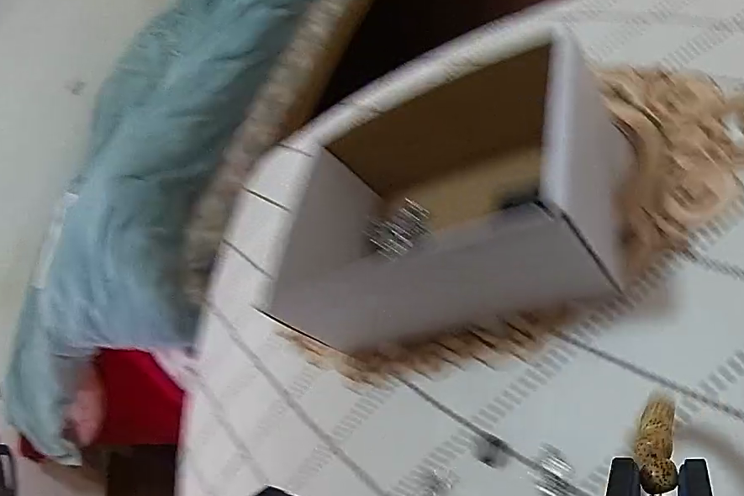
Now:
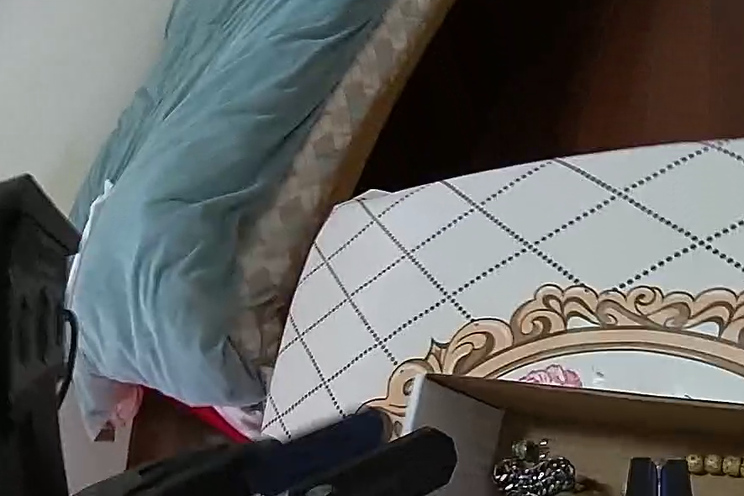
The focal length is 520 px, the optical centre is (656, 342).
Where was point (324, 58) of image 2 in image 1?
[246, 76]
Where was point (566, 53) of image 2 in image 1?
hidden
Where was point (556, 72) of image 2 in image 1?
hidden
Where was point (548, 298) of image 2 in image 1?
hidden
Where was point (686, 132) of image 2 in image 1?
hidden
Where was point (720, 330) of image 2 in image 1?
hidden
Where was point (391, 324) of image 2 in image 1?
hidden
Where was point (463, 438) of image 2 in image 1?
[342, 197]
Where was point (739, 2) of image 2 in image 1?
hidden
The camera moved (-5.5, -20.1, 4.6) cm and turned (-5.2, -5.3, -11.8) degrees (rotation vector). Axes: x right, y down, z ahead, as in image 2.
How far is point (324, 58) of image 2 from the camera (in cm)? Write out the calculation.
Same point in image 1: (246, 76)
Lens distortion: too large to triangulate
Estimated depth ≈ 45.5 cm
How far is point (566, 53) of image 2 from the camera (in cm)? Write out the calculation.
Same point in image 1: hidden, so can't triangulate
Estimated depth ≈ 105.1 cm
